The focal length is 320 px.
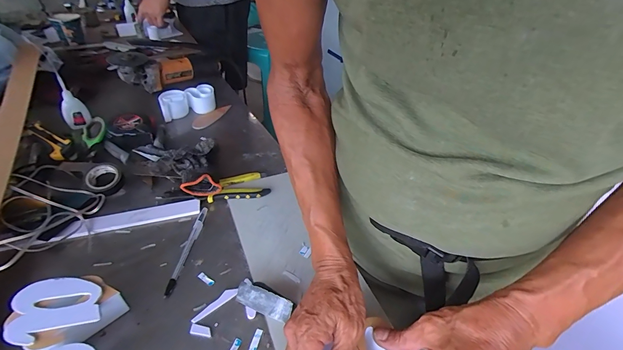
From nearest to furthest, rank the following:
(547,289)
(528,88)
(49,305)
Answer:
1. (528,88)
2. (547,289)
3. (49,305)

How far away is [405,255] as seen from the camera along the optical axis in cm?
37.0

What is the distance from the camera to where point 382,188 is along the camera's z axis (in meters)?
0.314

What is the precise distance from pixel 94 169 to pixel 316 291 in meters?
0.442

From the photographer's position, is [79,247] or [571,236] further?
[79,247]

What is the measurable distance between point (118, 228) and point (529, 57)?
534 millimetres

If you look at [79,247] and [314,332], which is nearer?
[314,332]

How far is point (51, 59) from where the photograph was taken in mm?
713

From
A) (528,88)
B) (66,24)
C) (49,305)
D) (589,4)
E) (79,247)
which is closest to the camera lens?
(589,4)

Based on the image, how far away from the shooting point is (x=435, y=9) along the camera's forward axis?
19.6cm

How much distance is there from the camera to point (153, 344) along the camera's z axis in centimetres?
36.3

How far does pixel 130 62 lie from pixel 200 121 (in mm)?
232

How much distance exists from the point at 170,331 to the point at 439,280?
0.317 metres

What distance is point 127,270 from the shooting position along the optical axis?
43.0cm

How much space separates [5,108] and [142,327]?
1.627ft

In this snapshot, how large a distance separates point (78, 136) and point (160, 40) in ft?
1.966

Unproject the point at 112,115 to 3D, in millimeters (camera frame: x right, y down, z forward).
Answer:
(-530, -157, 852)

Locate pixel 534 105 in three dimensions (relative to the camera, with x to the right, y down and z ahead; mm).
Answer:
(143, -44, 205)

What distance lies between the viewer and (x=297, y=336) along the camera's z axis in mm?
294

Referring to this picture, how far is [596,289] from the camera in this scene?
0.870 ft

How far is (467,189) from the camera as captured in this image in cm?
27.0

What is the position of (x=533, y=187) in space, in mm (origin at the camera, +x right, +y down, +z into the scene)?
(177, 10, 255)

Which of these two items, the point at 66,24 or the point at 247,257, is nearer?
the point at 247,257
